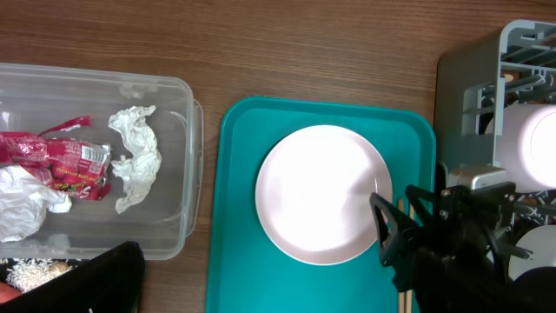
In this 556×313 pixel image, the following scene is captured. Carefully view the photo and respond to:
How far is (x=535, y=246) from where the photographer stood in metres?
0.351

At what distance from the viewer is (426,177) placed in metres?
0.402

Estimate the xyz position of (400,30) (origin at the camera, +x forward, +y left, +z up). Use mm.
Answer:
(418, -182, 188)

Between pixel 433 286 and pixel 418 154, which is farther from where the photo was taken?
pixel 418 154

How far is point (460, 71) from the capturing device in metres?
0.376

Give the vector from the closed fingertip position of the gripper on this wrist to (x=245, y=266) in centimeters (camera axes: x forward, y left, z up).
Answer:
(29.2, 4.5, -11.6)

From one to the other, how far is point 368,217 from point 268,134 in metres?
0.183

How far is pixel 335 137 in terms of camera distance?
39.0 centimetres

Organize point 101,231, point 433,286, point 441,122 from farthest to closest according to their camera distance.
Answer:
1. point 441,122
2. point 101,231
3. point 433,286

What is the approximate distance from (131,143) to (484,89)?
0.440 metres

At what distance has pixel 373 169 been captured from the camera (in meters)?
0.394

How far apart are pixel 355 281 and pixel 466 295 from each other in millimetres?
363

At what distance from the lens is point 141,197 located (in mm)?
363

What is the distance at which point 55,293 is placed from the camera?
0.199 feet

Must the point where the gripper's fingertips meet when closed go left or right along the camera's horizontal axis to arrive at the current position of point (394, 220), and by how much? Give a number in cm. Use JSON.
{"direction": "right", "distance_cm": 11.6}

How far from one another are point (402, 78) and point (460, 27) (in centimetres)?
12.4

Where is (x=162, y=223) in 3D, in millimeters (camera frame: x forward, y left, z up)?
(378, 157, -89)

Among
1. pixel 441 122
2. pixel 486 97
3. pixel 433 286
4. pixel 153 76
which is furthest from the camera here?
pixel 441 122

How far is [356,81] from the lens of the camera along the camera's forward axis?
0.411 metres

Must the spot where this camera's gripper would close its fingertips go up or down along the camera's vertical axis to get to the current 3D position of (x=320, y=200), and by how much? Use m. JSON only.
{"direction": "down", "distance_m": 0.026}

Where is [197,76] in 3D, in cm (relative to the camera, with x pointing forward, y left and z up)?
(39.3, 11.3, 11.2)

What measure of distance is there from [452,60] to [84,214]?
54.2 centimetres

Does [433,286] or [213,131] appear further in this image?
[213,131]

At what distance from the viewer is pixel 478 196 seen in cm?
22.6

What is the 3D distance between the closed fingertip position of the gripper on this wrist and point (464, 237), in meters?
0.213

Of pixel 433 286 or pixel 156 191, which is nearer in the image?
pixel 433 286

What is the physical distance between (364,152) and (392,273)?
17.9 cm
